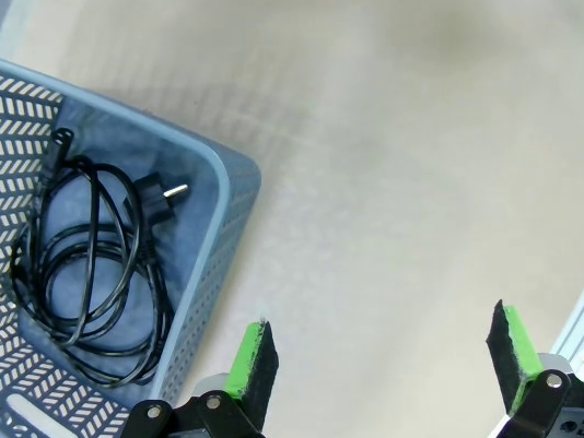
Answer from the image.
Query: Less than 20cm between the lens and the spot at pixel (500, 24)? Return a boolean.
Result: false
Query: What depth does the camera see the spot at pixel (465, 138) at in centimeters?
Result: Looks like 27.9cm.
Query: In this picture, how far from the camera is the spot at pixel (59, 376) in centimeters?
Result: Roughly 34.0cm from the viewpoint.
